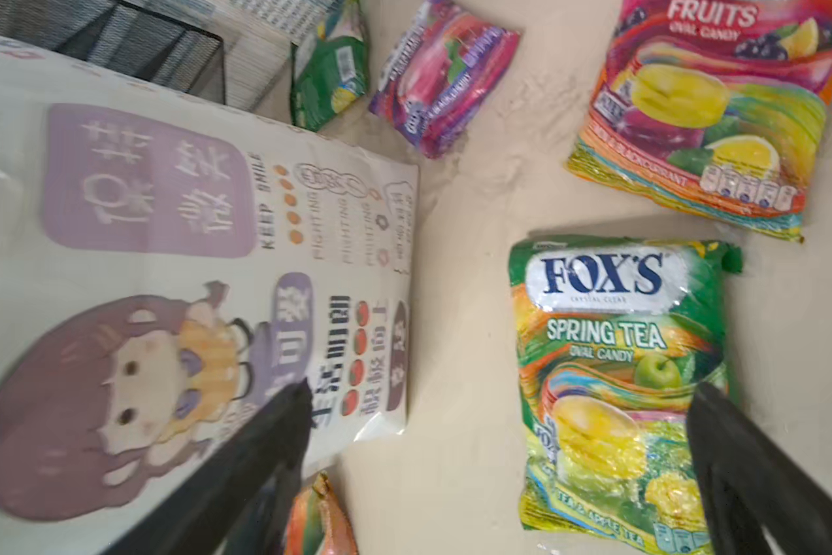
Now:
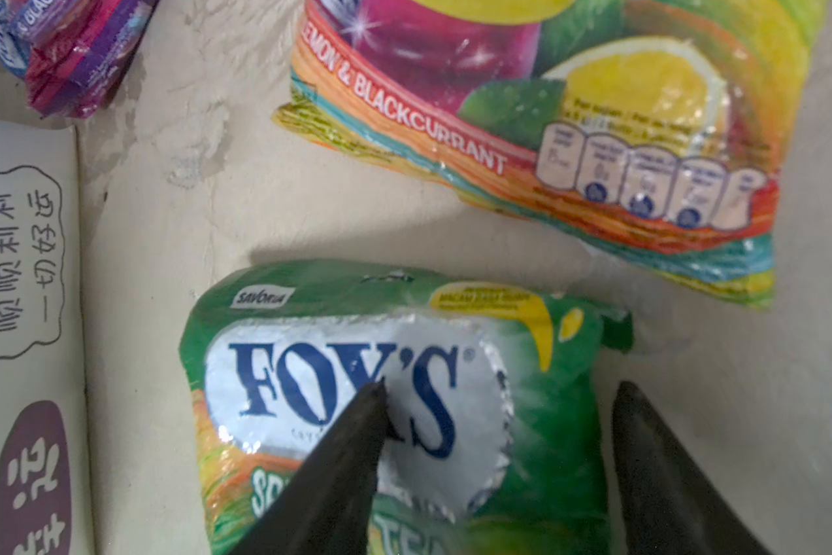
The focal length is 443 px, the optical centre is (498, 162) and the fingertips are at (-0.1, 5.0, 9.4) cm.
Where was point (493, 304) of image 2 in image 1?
[675, 242]
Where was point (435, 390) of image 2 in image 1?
[650, 269]
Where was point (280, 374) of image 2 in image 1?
[569, 270]
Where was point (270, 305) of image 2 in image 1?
[557, 246]
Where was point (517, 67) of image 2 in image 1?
[694, 143]
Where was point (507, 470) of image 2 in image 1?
[682, 295]
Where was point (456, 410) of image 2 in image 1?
[662, 274]
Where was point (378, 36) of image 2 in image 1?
[630, 129]
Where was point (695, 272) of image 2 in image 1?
[766, 226]
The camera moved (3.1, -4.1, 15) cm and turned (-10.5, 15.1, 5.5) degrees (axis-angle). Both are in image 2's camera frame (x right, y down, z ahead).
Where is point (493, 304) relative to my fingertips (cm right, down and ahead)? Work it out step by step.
Match in image 1: (675, 242)
Lens distortion: small
Corrected for the turn = (675, 242) rotated by (10.5, -15.1, -5.5) degrees = (551, 147)
Disparity in y = 147 - 304 = -157 px
Pixels from centre = 147 - 162 = -15 px
Depth = (focal length · move down - pixels from centre · move ahead) / disparity = (443 · (-4.1) - (-15) · 15) / (-157) = (-1816.3 - (-225)) / (-157) = -1591.3 / (-157) = 10.1 cm
Right of the camera ≈ -0.1 cm
Down from the camera ≈ 3.0 cm
Offset = (right, down, depth) - fingertips = (-0.1, 3.0, 10.1) - (-0.1, 5.0, 9.4) = (0.0, -2.0, 0.7) cm
Is that point where the fingertips would close? no
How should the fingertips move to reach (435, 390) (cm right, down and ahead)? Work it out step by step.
Match in image 1: (650, 269)
Lens distortion: small
Corrected for the turn = (650, 269) rotated by (10.5, -15.1, -5.5) degrees = (531, 174)
Disparity in y = 174 - 390 = -216 px
Pixels from centre = 174 - 162 = 12 px
Depth = (focal length · move down - pixels from centre · move ahead) / disparity = (443 · (-4.1) - 12 · 15) / (-216) = (-1816.3 - 180) / (-216) = -1996.3 / (-216) = 9.2 cm
Right of the camera ≈ -1.3 cm
Down from the camera ≈ 4.5 cm
Offset = (right, down, depth) - fingertips = (-1.3, 4.5, 9.2) - (-0.1, 5.0, 9.4) = (-1.2, -0.5, -0.2) cm
Is that point where the fingertips would close? yes
